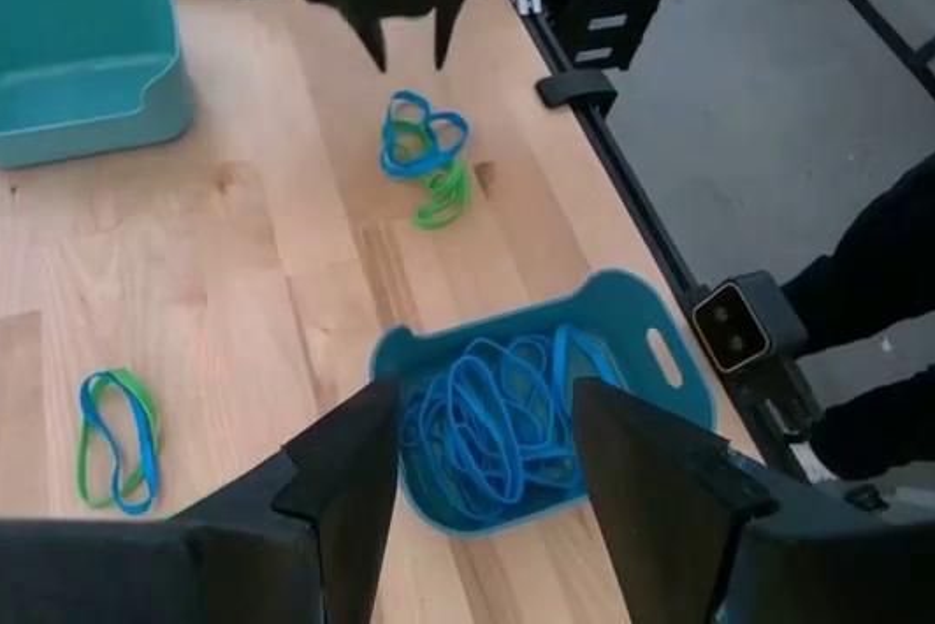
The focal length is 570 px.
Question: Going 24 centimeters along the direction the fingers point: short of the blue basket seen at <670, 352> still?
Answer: no

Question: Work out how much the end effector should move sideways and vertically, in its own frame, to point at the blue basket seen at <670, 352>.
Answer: right: 10.9 centimeters, down: 6.3 centimeters

